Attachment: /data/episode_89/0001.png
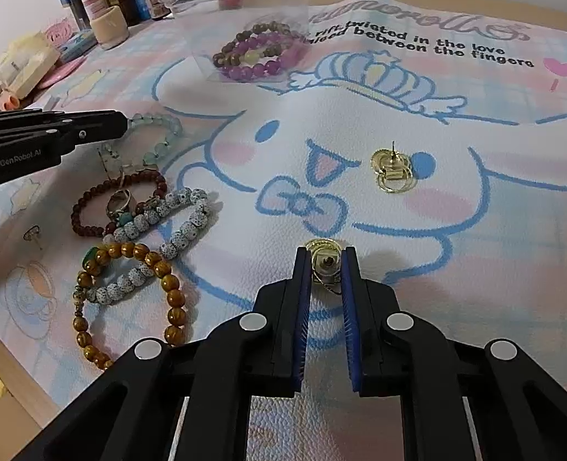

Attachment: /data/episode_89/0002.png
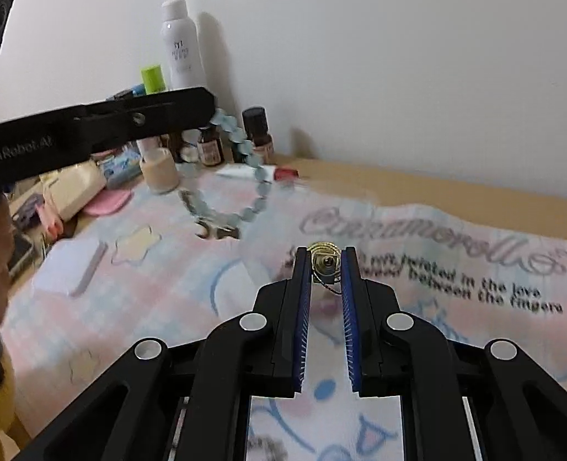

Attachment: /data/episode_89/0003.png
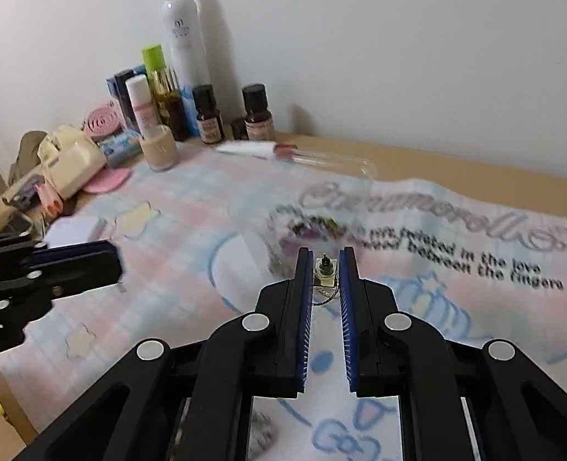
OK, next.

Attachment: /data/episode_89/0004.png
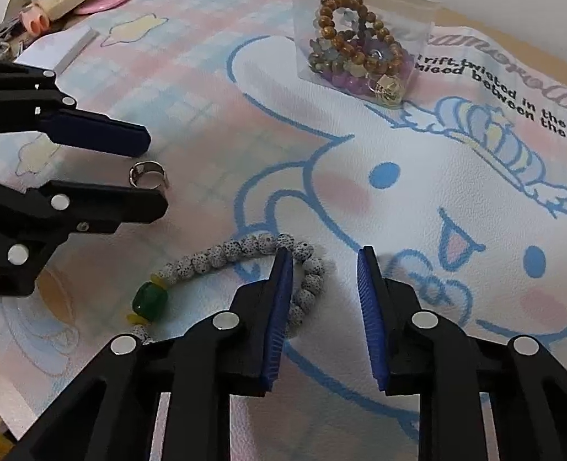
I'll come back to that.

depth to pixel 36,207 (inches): 3.6
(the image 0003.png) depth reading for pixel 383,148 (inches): 16.0
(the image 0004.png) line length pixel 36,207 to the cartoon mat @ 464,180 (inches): 7.3
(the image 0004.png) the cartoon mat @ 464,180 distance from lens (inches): 6.0
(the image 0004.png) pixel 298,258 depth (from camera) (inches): 5.3
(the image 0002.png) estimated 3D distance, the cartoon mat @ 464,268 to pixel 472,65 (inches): 8.6
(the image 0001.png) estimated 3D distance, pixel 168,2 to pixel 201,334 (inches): 8.1
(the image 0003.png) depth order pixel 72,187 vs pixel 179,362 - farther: pixel 72,187
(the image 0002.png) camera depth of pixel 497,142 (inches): 13.0
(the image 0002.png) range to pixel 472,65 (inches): 11.5
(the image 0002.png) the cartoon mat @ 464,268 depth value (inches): 10.7
